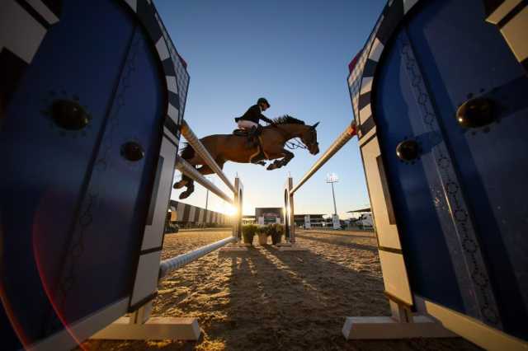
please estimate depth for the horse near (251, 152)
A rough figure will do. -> 363 cm.
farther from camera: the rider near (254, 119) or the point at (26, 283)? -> The rider near (254, 119).
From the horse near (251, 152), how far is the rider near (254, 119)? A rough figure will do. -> 70 cm.
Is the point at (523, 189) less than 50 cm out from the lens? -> Nope.
